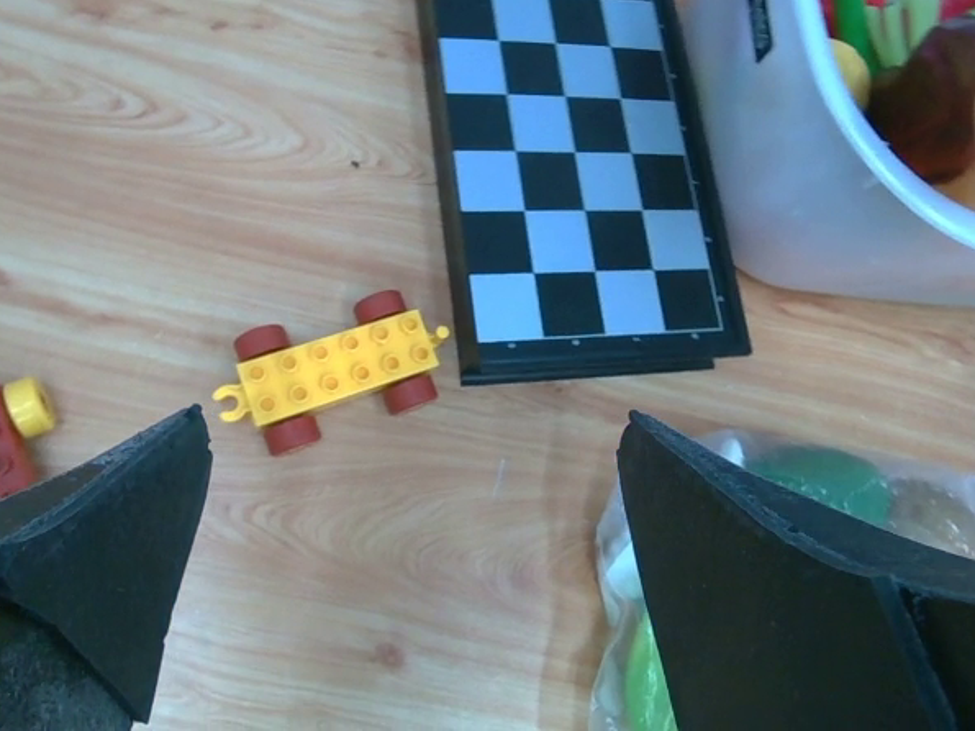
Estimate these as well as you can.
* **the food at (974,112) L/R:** right
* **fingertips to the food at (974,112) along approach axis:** 0.152 m
